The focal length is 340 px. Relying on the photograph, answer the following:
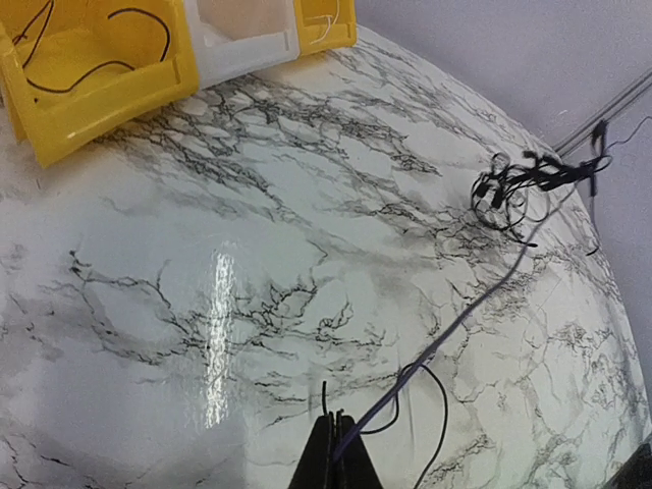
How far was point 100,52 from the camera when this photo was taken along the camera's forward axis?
0.21 m

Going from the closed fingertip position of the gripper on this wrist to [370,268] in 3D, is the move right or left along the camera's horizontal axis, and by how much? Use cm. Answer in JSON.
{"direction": "right", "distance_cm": 2.6}

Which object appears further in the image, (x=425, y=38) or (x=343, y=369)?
(x=425, y=38)

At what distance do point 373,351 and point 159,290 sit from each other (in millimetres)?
133

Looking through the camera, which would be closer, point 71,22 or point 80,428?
point 80,428

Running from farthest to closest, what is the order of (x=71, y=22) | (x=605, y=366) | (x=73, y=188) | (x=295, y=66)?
(x=605, y=366)
(x=295, y=66)
(x=71, y=22)
(x=73, y=188)

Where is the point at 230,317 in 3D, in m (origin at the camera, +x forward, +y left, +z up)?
(0.180, 0.055, -0.036)

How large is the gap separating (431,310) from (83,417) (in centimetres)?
23.7

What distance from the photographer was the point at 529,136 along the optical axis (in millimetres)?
657

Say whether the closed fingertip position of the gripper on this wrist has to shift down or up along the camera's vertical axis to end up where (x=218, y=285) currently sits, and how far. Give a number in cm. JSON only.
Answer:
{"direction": "up", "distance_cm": 3.4}

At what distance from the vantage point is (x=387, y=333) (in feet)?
0.73

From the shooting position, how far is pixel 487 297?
0.29 m

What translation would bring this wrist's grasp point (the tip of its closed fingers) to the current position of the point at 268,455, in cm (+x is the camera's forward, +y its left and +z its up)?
(5.9, 3.4, -5.1)

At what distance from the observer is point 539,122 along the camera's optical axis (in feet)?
2.32

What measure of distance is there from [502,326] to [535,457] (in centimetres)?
13.0

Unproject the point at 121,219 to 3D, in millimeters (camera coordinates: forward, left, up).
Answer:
(172, 121, 18)

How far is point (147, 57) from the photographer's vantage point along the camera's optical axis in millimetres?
199

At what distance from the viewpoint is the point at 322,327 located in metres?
0.20

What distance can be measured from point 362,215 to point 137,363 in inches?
7.40

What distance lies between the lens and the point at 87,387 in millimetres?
126

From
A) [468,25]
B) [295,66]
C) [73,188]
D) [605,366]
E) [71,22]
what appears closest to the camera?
[73,188]

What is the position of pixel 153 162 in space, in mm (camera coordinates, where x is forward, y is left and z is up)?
(198, 116, 58)

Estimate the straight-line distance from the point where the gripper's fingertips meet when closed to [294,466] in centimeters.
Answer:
8.9

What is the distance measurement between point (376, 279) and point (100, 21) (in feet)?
1.02

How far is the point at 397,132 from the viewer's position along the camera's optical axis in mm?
354

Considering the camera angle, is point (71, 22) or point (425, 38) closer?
point (71, 22)

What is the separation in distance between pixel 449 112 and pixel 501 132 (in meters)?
0.16
